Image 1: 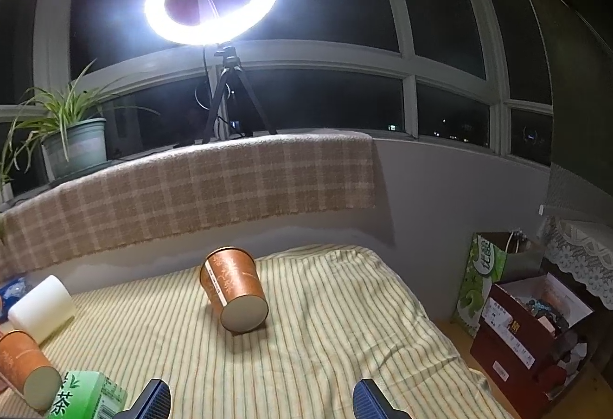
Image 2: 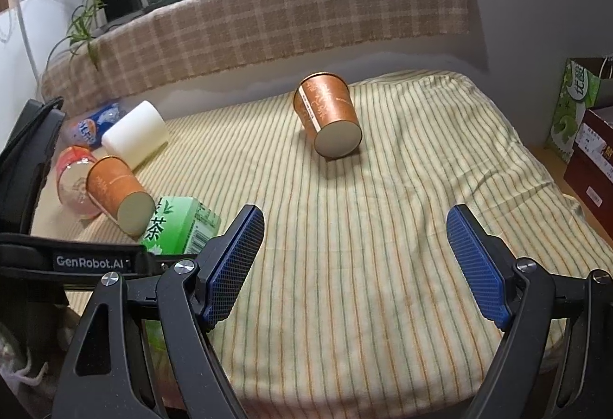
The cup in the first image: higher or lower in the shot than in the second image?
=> lower
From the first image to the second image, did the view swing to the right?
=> no
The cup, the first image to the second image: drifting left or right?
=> right
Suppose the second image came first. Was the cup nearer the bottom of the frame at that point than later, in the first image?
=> no
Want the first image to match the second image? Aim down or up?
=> down
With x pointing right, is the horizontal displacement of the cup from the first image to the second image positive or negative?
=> positive
